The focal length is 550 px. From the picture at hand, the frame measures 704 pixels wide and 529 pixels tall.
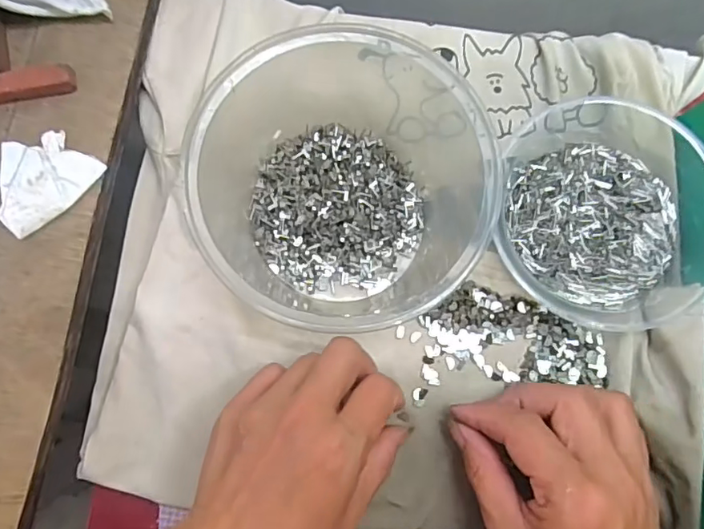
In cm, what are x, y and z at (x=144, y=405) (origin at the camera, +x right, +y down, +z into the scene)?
(-11.1, 7.6, 29.4)

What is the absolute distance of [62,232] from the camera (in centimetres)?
27.7

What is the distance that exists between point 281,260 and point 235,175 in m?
0.054

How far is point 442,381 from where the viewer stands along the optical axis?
303 millimetres

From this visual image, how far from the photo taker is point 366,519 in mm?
290

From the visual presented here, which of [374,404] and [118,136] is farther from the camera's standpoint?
[118,136]

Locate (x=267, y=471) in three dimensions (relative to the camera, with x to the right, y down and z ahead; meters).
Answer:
(-0.035, 0.087, 0.230)

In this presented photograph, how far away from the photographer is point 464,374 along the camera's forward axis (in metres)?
0.304

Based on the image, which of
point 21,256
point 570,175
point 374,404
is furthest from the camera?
point 570,175

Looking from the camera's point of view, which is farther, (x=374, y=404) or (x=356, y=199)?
(x=356, y=199)

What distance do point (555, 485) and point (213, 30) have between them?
301 mm

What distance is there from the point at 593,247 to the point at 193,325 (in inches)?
8.75

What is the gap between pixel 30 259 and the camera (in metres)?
0.274

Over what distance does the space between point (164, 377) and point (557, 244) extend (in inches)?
8.84

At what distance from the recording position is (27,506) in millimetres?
262

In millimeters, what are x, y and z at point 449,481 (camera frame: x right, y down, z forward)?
(53, 117, 295)

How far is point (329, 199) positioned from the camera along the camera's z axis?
30.7cm

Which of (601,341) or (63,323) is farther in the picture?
(601,341)

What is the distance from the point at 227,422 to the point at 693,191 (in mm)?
276

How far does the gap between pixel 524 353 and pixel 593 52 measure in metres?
0.193

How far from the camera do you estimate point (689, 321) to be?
0.283m

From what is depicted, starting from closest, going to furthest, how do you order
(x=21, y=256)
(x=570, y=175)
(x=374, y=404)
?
(x=374, y=404) < (x=21, y=256) < (x=570, y=175)

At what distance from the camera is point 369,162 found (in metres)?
0.317
